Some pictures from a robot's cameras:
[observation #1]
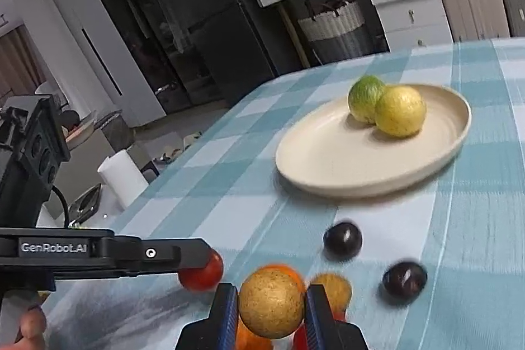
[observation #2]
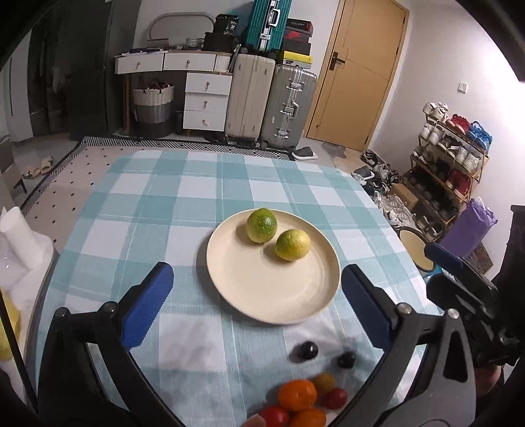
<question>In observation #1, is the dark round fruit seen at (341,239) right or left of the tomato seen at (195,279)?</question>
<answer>Right</answer>
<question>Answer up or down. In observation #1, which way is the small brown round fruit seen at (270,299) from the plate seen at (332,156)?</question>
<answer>Down</answer>
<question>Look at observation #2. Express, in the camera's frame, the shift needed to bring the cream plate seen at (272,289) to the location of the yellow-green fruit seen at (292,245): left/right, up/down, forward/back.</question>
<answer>Right 2.8 centimetres, up 6.0 centimetres and forward 1.5 centimetres</answer>
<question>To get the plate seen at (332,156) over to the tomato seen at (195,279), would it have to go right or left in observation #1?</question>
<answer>Left</answer>
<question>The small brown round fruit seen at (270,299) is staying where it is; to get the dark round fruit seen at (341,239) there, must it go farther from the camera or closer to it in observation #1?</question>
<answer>Closer</answer>
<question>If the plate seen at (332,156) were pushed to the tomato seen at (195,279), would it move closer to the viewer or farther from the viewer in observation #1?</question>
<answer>Closer</answer>
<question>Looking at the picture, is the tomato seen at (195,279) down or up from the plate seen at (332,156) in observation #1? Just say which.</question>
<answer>Down</answer>
